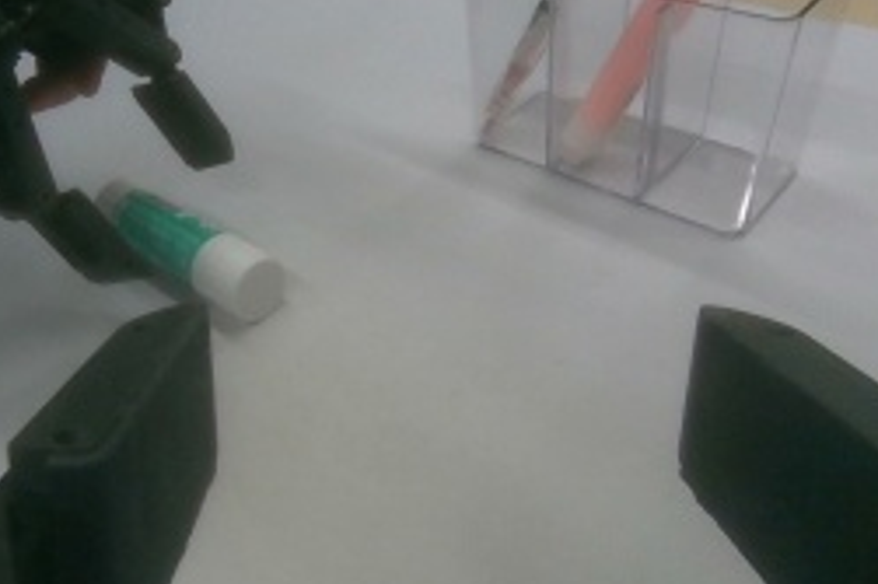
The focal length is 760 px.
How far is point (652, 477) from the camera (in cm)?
21.8
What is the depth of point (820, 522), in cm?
7.6
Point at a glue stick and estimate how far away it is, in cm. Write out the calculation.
Location: (204, 257)
Edges: (173, 276), (205, 222)
Apparent size = √((205 - 173)² + (276 - 222)²) = 63 px
Physical size ≈ 2.4 cm
Depth = focal length × physical size / apparent size = 760 × 2.4 / 63 = 29.0 cm
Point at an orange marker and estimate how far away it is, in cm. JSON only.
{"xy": [624, 64], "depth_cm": 27.2}
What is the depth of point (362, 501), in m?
0.224
